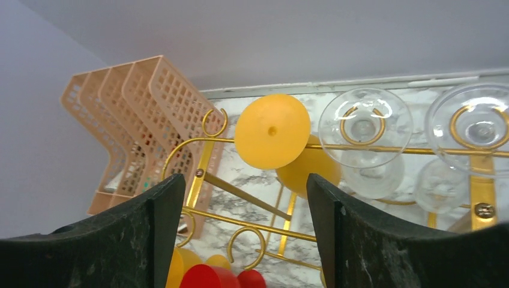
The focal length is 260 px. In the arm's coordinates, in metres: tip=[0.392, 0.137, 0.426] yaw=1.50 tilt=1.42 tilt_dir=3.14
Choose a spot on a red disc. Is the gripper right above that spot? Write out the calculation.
Red disc: at (207, 276)
Where the gripper would land: (349, 258)
Offset right in the image ≈ -0.194 m
Offset up in the image ≈ -0.031 m
Image right, in the arm's axes = (cos(yaw), sin(yaw)) = (cos(1.50), sin(1.50)) = (0.071, 0.997)
Image up, in the arm's axes = (-sin(yaw), cos(yaw)) = (-0.997, 0.071)
Move = offset right * image right + offset up * image up = -0.194 * (0.071, 0.997) + (-0.031) * (-0.997, 0.071) = (0.017, -0.196) m
Goal = tip + move = (0.392, 0.137) + (0.017, -0.196) = (0.409, -0.059) m
Length of the move = sqrt(0.017^2 + (-0.196)^2) = 0.197 m
Lined up (within 0.02 m)? 0.197 >= 0.02, so no
